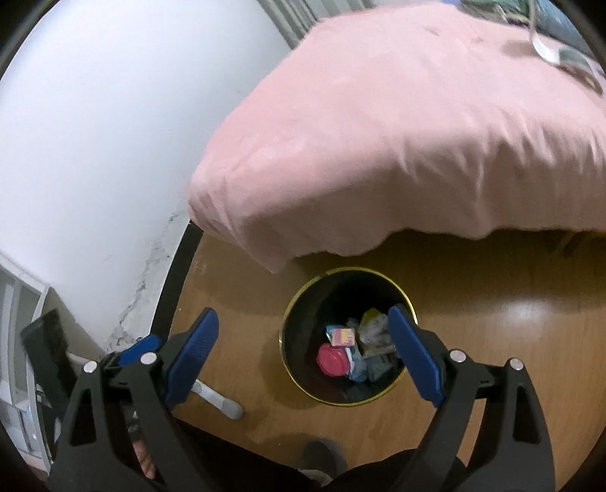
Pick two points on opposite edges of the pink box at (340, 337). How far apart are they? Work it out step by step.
Actual span ≈ 5.6 cm
Endpoints: (331, 337), (355, 337)
Span in pixels = 355 - 331 = 24 px
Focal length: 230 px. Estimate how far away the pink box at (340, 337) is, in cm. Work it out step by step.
Distance from the camera = focal length · actual span / span in pixels = 230 · 5.6 / 24 = 53.7 cm
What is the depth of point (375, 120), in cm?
29.6
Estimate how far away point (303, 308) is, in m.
0.47
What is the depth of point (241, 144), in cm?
47.4
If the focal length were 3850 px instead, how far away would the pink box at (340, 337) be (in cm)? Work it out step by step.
Distance from the camera = focal length · actual span / span in pixels = 3850 · 5.6 / 24 = 898.3 cm
